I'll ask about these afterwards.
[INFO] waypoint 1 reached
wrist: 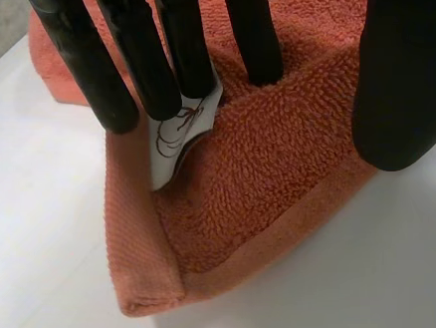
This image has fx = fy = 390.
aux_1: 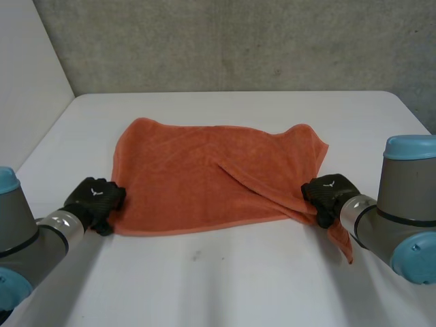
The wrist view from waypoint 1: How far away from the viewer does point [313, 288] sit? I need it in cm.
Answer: about 18.9 centimetres
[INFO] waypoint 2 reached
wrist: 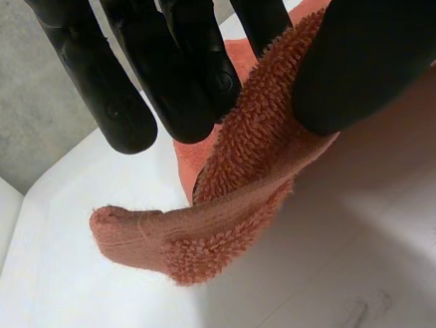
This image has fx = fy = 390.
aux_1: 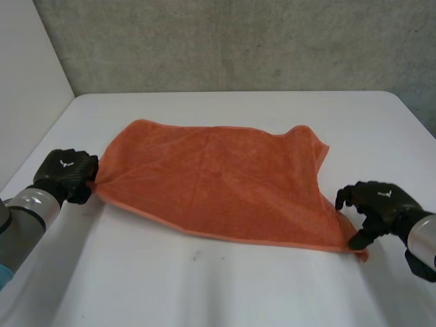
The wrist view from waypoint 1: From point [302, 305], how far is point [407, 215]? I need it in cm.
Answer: about 6.8 centimetres
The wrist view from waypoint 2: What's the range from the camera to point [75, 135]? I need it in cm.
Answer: about 66.2 centimetres
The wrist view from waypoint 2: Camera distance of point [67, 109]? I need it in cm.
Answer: about 64.4 centimetres
